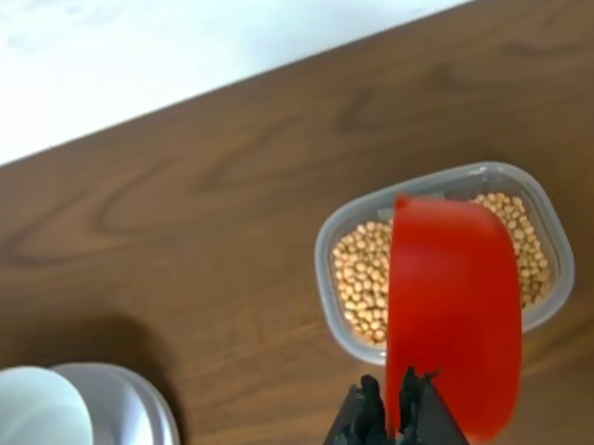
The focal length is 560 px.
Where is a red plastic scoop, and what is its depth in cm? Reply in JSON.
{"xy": [454, 307], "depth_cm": 11.2}
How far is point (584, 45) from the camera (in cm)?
52.3
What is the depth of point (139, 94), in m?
0.53
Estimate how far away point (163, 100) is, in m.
0.54
